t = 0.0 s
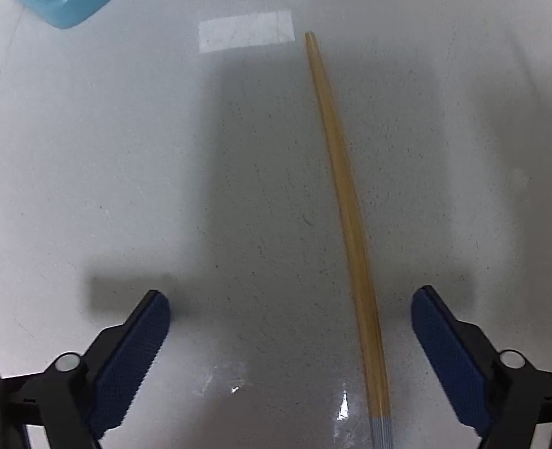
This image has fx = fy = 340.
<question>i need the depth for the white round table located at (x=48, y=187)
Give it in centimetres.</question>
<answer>The white round table located at (x=48, y=187) sits 13.2cm from the camera.</answer>
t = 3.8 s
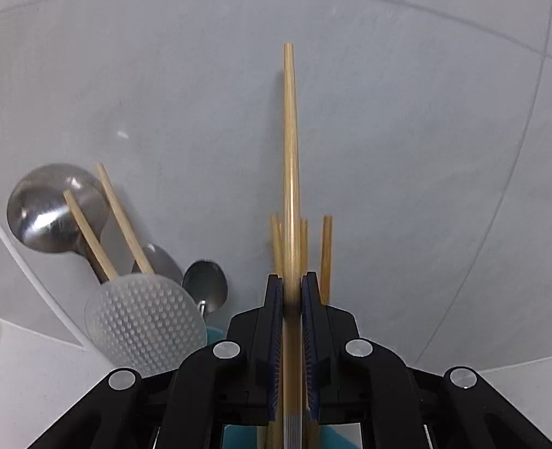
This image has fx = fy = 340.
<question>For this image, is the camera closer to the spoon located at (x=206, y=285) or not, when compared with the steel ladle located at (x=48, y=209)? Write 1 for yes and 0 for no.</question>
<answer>0</answer>
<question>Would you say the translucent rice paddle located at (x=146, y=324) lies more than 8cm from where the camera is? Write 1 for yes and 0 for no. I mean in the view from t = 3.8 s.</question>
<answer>1</answer>
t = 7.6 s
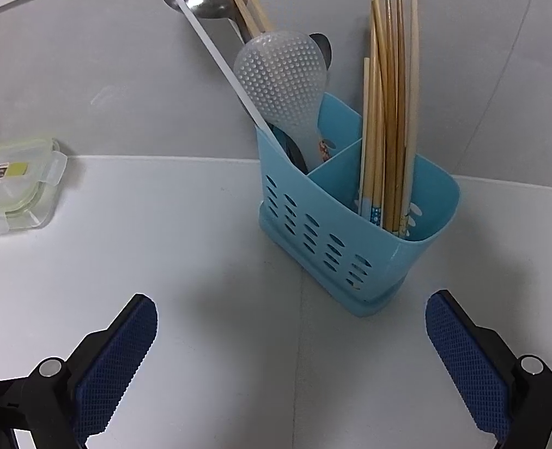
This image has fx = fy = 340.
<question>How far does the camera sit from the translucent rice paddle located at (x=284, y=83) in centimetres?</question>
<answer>The camera sees the translucent rice paddle located at (x=284, y=83) at a depth of 22.4cm.</answer>
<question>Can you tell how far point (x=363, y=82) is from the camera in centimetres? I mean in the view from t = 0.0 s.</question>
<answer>Looking through the camera, point (x=363, y=82) is about 13.5cm away.</answer>
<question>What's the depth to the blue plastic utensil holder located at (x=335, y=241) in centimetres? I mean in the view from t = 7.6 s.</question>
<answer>Relative to the camera, the blue plastic utensil holder located at (x=335, y=241) sits at a depth of 24.9cm.</answer>
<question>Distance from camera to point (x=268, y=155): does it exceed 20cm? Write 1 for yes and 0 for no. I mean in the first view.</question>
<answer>0</answer>
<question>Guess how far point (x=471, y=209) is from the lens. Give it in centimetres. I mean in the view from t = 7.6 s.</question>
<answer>The camera is separated from point (x=471, y=209) by 37.3cm.</answer>
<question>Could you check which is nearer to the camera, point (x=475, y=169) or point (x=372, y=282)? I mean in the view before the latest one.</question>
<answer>Weighing point (x=475, y=169) against point (x=372, y=282) for camera distance, the nearer is point (x=475, y=169).</answer>
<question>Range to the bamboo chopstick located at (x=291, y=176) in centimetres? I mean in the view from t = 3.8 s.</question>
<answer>In camera coordinates, the bamboo chopstick located at (x=291, y=176) has a depth of 14.2cm.</answer>
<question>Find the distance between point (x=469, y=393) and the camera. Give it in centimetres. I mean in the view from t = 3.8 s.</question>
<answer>The distance between the lens and point (x=469, y=393) is 6.2cm.</answer>
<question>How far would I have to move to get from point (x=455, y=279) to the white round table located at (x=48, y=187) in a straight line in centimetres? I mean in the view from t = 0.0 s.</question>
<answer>Measured point to point, point (x=455, y=279) and the white round table located at (x=48, y=187) are 18.6cm apart.</answer>
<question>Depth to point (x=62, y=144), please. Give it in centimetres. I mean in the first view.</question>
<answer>From where the picture was taken, point (x=62, y=144) is about 13.4cm away.</answer>
